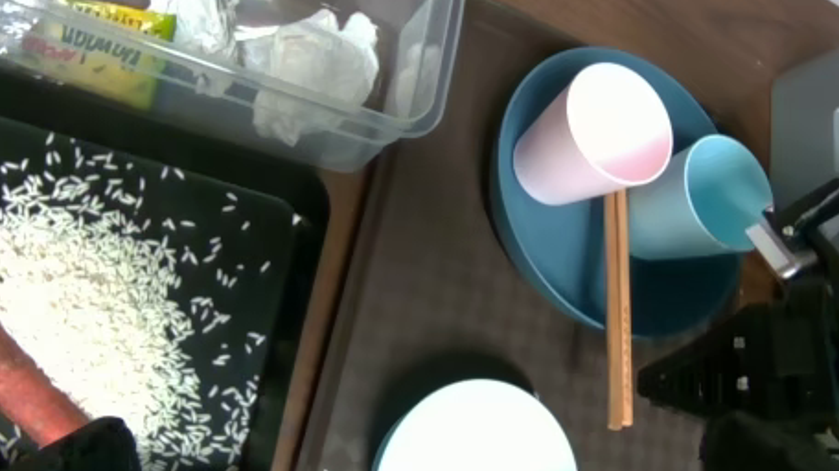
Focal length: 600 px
> Is the gap between the fingertips and the pink cup smaller than 10 centimeters?
No
> Give the depth of the brown tray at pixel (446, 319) relative to the camera.
Close to 37.8 centimeters.
> If the gripper moves 10 centimeters in the direction it points, is it still short of the chopstick, or not?
Yes
> Left or right: which way must the jaws travel to line up with the chopstick?
The answer is right.
> teleop check: sideways distance from claw to the brown tray?
It comes to 1.9 centimeters right.
